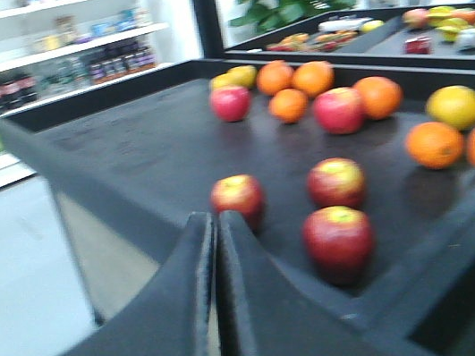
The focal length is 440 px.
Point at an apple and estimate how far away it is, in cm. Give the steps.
Location: (337, 233)
Edges: (327, 207), (355, 281)
Apparent size = √((355 - 327)² + (281 - 207)²) = 79 px
True size ≈ 8.4 cm
Distance = focal length × true size / apparent size = 440 × 8.4 / 79 = 46.8 cm
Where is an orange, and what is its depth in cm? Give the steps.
Location: (433, 143)
Edges: (424, 165), (444, 124)
Apparent size = √((444 - 424)² + (165 - 124)²) = 46 px
True size ≈ 7.2 cm
Distance = focal length × true size / apparent size = 440 × 7.2 / 46 = 68.9 cm
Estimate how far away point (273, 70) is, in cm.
121.5
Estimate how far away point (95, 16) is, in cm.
331.2
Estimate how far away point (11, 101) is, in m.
2.85
